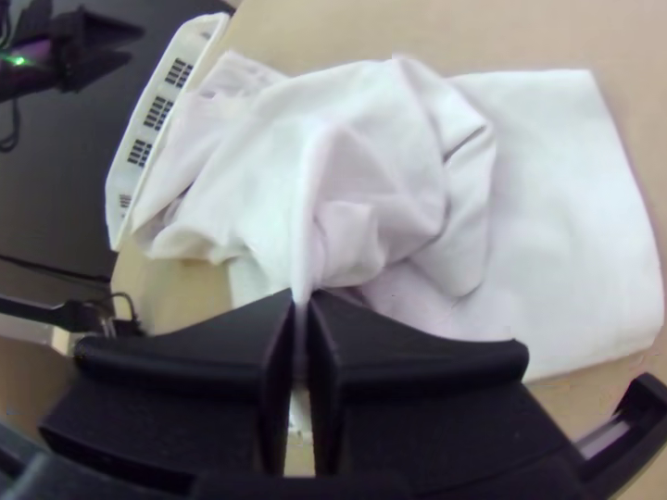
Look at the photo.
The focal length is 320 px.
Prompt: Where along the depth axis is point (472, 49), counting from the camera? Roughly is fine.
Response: 18 centimetres

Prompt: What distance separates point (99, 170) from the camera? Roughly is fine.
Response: 100 centimetres

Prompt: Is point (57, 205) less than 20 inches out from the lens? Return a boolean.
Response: false

